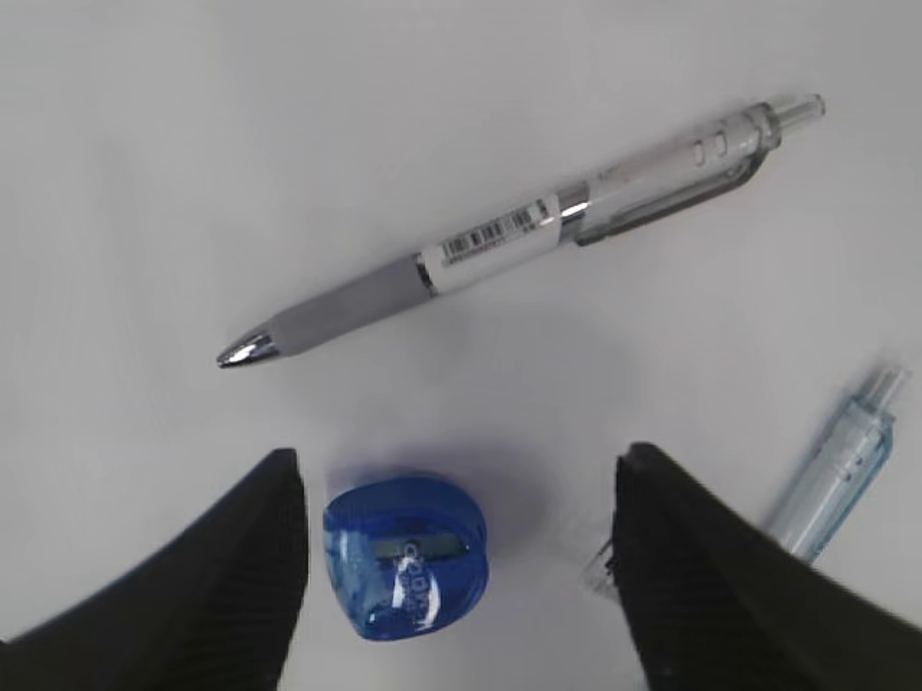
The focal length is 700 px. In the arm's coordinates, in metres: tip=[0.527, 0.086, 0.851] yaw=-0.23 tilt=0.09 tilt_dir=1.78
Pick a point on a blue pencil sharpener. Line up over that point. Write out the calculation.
Blue pencil sharpener: at (406, 553)
Going straight down, the gripper lands at: (461, 343)
Offset right in the picture ≈ -0.012 m
Offset up in the picture ≈ -0.045 m
Picture right, in the arm's axes = (cos(yaw), sin(yaw)) = (cos(-0.23), sin(-0.23)) = (0.974, -0.228)
Picture up, in the arm's axes = (-sin(yaw), cos(yaw)) = (0.228, 0.974)
Move = offset right * picture right + offset up * picture up = -0.012 * (0.974, -0.228) + (-0.045) * (0.228, 0.974) = (-0.022, -0.041) m
Target = tip + move = (0.527, 0.086) + (-0.022, -0.041) = (0.505, 0.045) m
Distance to move = sqrt((-0.022)^2 + (-0.041)^2) = 0.047 m
Lined up before moving (within 0.02 m)? 0.047 >= 0.02, so no
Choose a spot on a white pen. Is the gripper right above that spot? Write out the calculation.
White pen: at (512, 232)
Going straight down, the gripper lands at: (461, 343)
Offset right in the picture ≈ 0.012 m
Offset up in the picture ≈ 0.029 m
Picture right, in the arm's axes = (cos(yaw), sin(yaw)) = (cos(-0.23), sin(-0.23)) = (0.974, -0.228)
Picture up, in the arm's axes = (-sin(yaw), cos(yaw)) = (0.228, 0.974)
Move = offset right * picture right + offset up * picture up = 0.012 * (0.974, -0.228) + 0.029 * (0.228, 0.974) = (0.018, 0.026) m
Target = tip + move = (0.527, 0.086) + (0.018, 0.026) = (0.545, 0.112) m
Distance to move = sqrt(0.018^2 + 0.026^2) = 0.032 m
Lined up (within 0.02 m)? 0.032 >= 0.02, so no
